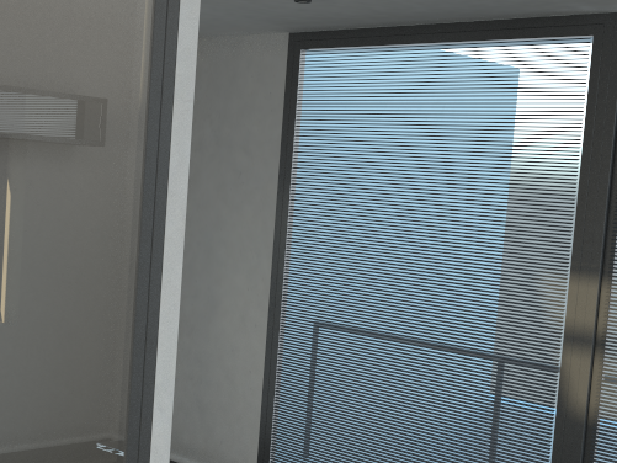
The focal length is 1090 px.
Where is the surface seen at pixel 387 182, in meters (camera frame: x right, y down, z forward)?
(0.42, -0.26, 5.91)

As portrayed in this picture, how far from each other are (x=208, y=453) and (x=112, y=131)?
508cm

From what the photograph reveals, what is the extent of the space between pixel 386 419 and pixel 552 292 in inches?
47.2

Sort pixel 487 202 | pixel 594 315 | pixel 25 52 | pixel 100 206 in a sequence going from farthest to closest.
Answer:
pixel 487 202, pixel 594 315, pixel 100 206, pixel 25 52

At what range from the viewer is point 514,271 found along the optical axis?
5.38 metres

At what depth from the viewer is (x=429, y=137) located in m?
5.74

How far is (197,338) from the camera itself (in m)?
6.86

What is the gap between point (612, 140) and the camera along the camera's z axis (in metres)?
5.06

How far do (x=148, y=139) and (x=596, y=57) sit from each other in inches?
140

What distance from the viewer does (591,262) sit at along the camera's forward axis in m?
5.11

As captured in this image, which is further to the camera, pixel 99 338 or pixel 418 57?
pixel 418 57

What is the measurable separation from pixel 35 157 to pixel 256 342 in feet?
15.6

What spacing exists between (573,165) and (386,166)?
1068 millimetres

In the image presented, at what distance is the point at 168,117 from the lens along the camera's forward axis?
204cm

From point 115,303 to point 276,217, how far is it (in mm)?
4451

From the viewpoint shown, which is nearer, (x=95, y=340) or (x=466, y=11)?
(x=95, y=340)

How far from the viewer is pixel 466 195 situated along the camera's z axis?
5.58 metres

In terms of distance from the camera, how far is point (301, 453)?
20.6 ft

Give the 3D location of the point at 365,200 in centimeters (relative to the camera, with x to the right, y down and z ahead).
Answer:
(31, -17, 601)

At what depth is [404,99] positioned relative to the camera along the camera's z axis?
5851 millimetres

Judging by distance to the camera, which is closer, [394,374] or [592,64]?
[592,64]

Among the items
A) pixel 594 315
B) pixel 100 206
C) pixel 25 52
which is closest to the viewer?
pixel 25 52

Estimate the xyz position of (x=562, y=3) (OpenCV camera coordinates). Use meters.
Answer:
(1.11, -1.00, 4.92)
